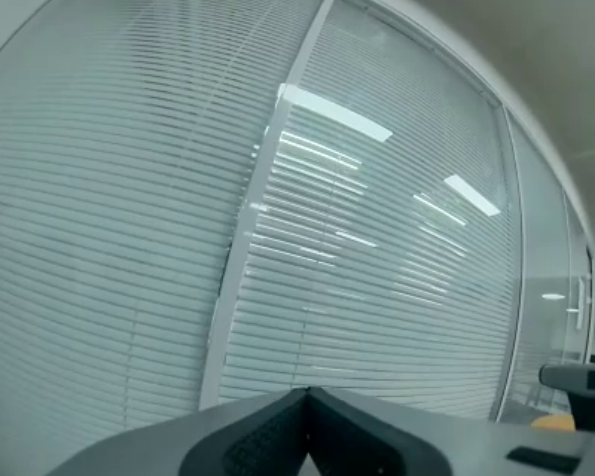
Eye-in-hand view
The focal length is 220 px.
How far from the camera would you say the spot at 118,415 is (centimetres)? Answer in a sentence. In camera coordinates, the spot at 118,415 has a depth of 29.7 centimetres.
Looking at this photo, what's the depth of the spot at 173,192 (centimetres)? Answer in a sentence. Along the camera's viewing axis, the spot at 173,192 is 43.3 centimetres out.
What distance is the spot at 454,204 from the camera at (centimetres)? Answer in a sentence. Seen from the camera, the spot at 454,204 lies at a depth of 67.0 centimetres.
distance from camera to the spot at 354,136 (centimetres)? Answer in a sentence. The photo places the spot at 354,136 at a depth of 58.5 centimetres.
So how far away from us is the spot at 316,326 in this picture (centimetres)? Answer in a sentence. The spot at 316,326 sits 45.8 centimetres from the camera.
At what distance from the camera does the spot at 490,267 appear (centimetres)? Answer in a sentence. The scene depth at the spot at 490,267 is 69.0 centimetres.
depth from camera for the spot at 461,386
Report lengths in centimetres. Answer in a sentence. From the viewpoint of this photo, the spot at 461,386 is 55.8 centimetres away.
